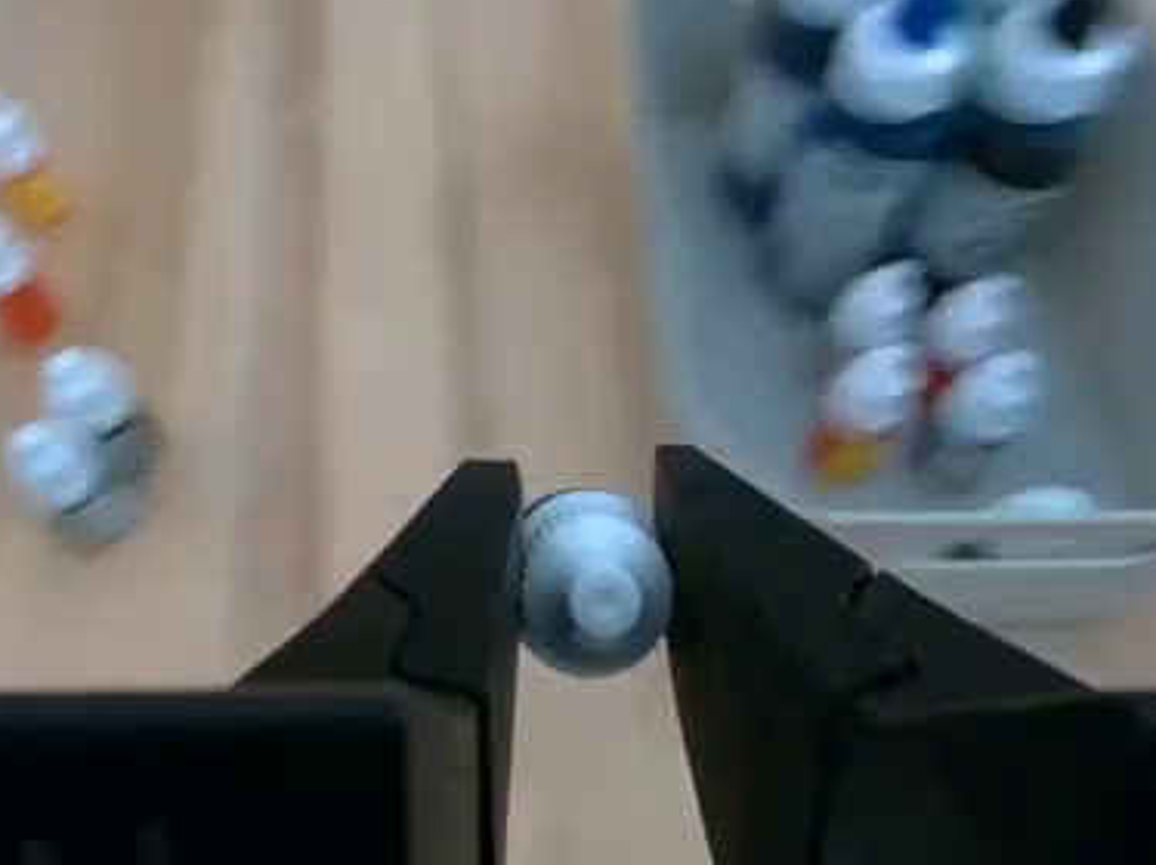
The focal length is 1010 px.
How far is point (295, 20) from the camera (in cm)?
39.5
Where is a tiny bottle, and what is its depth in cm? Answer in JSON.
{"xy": [591, 582], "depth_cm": 8.7}
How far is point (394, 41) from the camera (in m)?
0.387
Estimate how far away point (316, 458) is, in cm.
28.5
